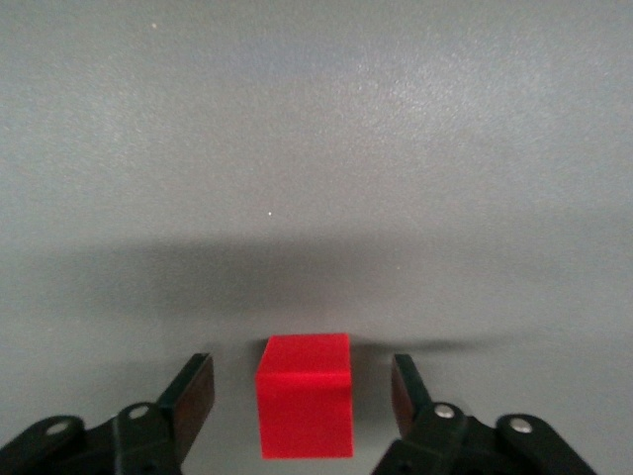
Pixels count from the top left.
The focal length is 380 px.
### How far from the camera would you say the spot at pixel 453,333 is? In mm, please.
167 millimetres.

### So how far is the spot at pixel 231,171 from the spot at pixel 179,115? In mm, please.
Approximately 31 millimetres.

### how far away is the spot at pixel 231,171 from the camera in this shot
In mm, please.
Around 160 millimetres.

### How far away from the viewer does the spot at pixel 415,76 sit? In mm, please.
Around 153 millimetres.

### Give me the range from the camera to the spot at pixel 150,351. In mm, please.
Roughly 171 millimetres.

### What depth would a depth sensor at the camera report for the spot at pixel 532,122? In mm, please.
Somewhere near 154 millimetres.

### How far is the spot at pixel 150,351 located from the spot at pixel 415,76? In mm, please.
About 164 millimetres.

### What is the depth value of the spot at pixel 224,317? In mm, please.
Around 168 millimetres.

